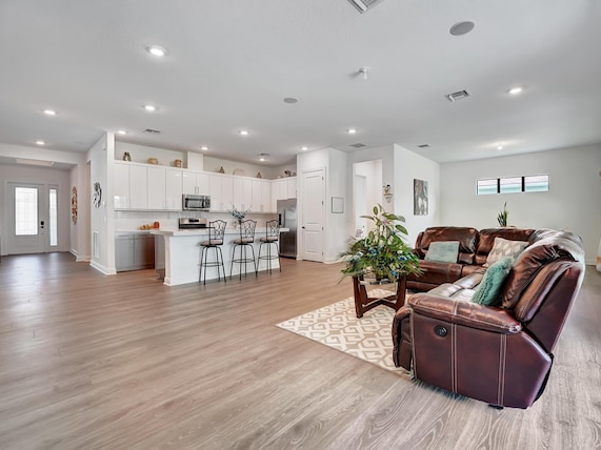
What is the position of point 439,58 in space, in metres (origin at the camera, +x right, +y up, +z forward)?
(1.45, 1.73, 3.01)

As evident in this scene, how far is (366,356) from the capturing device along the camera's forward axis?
2.31 m

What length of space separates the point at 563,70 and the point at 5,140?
32.3 ft

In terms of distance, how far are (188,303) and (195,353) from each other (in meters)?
1.49

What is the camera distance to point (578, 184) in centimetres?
680

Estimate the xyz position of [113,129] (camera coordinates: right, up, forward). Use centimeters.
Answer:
(-353, 180, 574)

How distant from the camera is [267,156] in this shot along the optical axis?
26.1 feet

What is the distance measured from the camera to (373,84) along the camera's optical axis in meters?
3.64

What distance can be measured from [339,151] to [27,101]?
573 cm

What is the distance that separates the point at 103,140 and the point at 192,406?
616cm

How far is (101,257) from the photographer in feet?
21.0

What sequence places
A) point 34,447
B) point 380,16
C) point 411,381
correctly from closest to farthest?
point 34,447
point 411,381
point 380,16

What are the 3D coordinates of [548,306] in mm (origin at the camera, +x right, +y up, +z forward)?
(1297, -426, 1482)

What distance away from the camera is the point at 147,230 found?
258 inches

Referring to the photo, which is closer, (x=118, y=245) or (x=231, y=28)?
(x=231, y=28)

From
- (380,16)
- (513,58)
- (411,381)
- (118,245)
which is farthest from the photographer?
(118,245)

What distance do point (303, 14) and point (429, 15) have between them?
1.03m

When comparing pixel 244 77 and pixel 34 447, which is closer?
pixel 34 447

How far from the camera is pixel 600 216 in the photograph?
21.5ft

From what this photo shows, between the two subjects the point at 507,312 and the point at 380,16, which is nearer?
the point at 507,312

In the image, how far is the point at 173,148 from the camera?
7.28 m

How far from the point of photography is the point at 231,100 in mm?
4214

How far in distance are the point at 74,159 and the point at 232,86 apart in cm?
630
